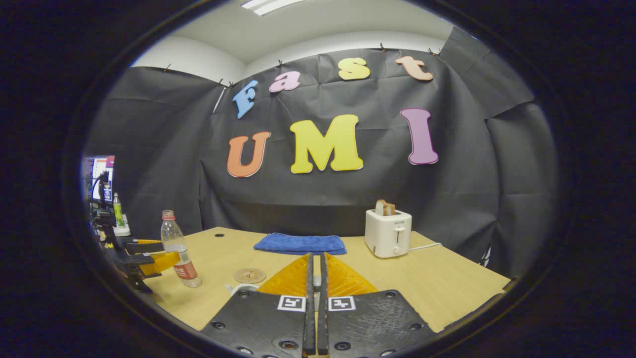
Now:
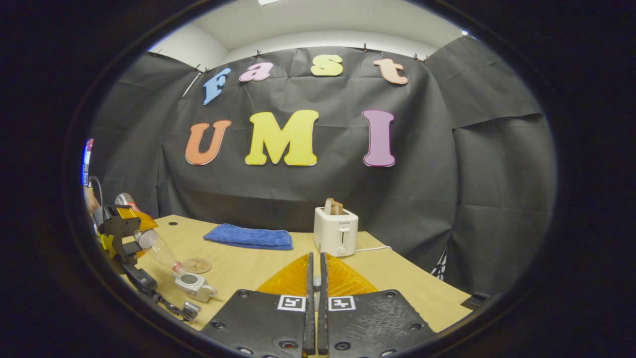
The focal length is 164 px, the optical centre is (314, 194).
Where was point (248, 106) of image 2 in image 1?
[286, 116]
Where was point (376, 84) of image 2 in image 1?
[405, 82]
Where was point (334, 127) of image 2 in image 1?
[375, 129]
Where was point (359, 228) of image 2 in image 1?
[412, 227]
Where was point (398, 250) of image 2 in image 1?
[448, 245]
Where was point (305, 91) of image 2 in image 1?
[339, 96]
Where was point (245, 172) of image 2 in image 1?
[292, 181]
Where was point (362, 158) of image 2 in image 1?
[408, 158]
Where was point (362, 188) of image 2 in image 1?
[410, 188]
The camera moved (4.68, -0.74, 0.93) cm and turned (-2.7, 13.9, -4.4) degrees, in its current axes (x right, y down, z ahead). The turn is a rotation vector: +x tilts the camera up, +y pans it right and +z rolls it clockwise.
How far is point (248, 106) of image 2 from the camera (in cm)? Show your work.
Same point in image 1: (286, 116)
Lens distortion: too large to triangulate
Estimated depth ≈ 71.0 cm
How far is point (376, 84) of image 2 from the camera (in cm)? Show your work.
Same point in image 1: (405, 82)
Lens distortion: too large to triangulate
Estimated depth ≈ 60.6 cm
